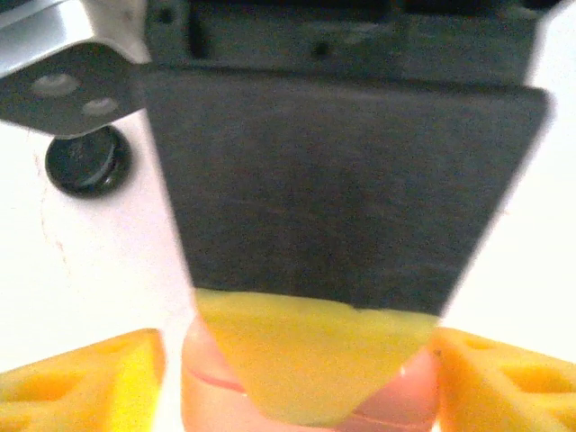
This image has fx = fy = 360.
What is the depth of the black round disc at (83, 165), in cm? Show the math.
Real size ≈ 4.7 cm
Edges: (48, 175), (130, 154)
Size in the image = √((130 - 48)² + (175 - 154)²) = 85 px
Depth = focal length · real size / size in the image = 360 · 4.7 / 85 = 19.9 cm
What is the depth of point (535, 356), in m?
0.069
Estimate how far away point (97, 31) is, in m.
0.080
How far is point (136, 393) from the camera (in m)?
0.077
